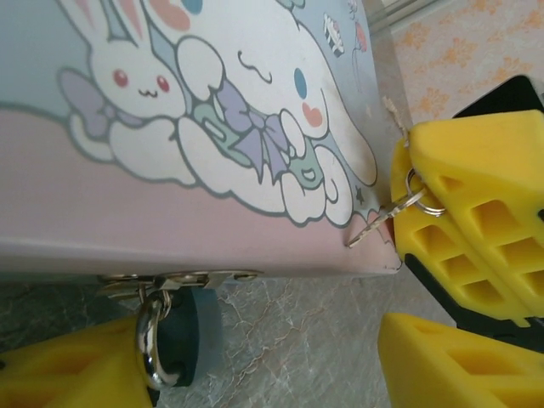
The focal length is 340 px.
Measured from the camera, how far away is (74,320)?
98mm

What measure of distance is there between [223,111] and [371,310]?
0.829ft

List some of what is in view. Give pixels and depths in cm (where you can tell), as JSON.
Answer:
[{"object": "key", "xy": [391, 212], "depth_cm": 9.5}, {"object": "pastel tin", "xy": [127, 204], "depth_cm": 3.9}, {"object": "padlock", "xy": [180, 338]}, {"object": "shiny shackle", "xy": [146, 353], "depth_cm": 7.3}]

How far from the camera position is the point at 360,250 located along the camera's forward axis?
0.09 meters

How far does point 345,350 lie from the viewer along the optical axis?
0.726 ft

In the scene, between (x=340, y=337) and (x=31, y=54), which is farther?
(x=340, y=337)

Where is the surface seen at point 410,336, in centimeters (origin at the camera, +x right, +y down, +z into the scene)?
(3.2, 3.0, 7.5)

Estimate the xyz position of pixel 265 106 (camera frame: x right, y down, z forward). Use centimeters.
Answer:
(0.0, -1.9, 6.6)

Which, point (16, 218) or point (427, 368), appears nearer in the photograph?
point (16, 218)

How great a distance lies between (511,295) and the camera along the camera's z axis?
0.10 m

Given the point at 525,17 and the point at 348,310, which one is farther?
the point at 525,17

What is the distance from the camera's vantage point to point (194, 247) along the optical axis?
1.77 inches

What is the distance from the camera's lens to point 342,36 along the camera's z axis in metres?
0.11

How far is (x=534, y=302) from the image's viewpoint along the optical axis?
0.303 feet

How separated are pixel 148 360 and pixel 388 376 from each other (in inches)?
2.42

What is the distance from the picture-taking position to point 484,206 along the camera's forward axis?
9.1 cm

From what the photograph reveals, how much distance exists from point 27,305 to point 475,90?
701 mm

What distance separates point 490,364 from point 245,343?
0.10 metres
